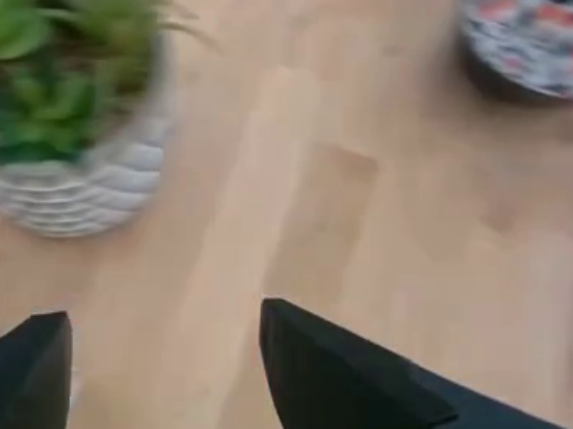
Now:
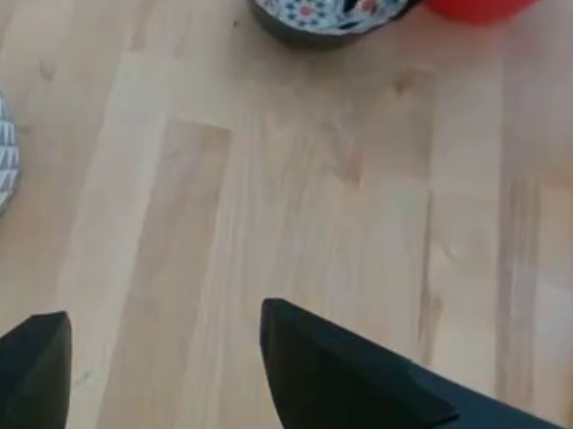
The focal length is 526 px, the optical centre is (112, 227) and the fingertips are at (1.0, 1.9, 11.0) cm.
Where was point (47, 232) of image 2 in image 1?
[180, 237]
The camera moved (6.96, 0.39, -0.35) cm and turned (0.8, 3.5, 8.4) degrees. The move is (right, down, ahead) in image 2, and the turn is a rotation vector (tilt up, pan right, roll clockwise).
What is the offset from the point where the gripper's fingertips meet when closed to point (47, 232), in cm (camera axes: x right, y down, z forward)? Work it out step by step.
In image 1: (180, 237)
Lens distortion: small
Corrected for the turn = (180, 237) rotated by (-0.8, -3.5, -8.4) degrees = (149, 237)
Parallax in x = 149 - 47 = 102 px
Pixels from centre = 149 - 112 = 37 px
Depth = (focal length · move right - pixels from centre · move ahead) / parallax = (526 · 6.96 - 37 · (-0.35)) / 102 = (3660.96 - (-12.95)) / 102 = 3673.91 / 102 = 36.0 cm
Right of the camera = (x - centre x) · depth / focal length = (47 - 112) · 36.0 / 526 = -4.4 cm
Down from the camera = (y - centre y) · depth / focal length = (232 - 227) · 36.0 / 526 = 0.3 cm
From the fingertips = (right, down, depth) - fingertips = (-4.4, 0.3, 36.0) - (1.0, 1.9, 11.0) = (-5.4, -1.6, 25.0) cm
Between the fingers? no
